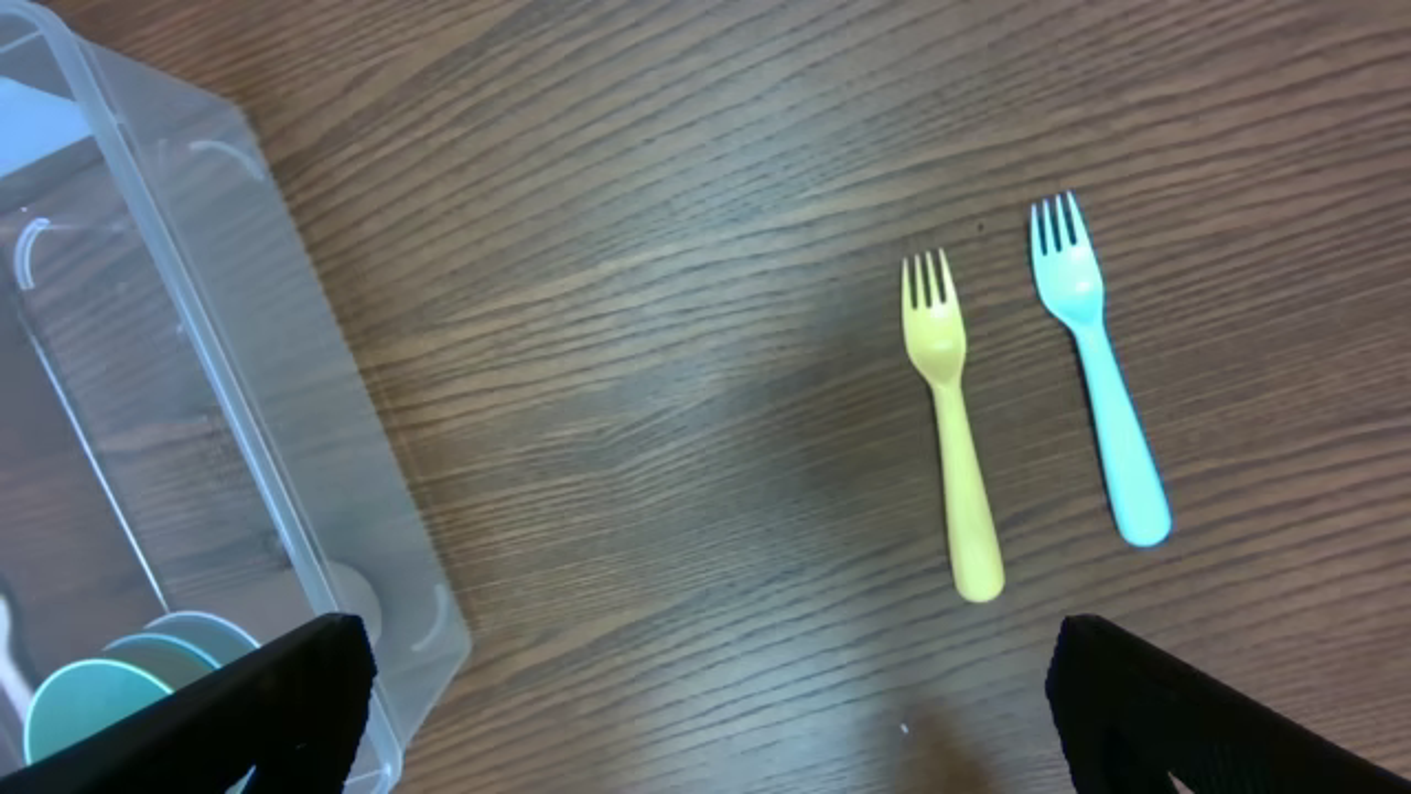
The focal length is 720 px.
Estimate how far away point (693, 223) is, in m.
0.322
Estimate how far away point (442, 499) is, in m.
0.357
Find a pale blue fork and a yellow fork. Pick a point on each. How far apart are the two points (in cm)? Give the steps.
Pale blue fork: at (1061, 245), depth: about 29.9 cm
Yellow fork: at (933, 323), depth: about 30.9 cm
Gap across the image: about 6.0 cm
Depth gap = 30.9 - 29.9 = 1.0 cm
Distance = sqrt(gap across the image^2 + depth gap^2) = sqrt(6.0^2 + 1.0^2) = 6.1 cm
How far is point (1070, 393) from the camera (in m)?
0.313
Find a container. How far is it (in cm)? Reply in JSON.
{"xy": [203, 488], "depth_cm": 37.2}
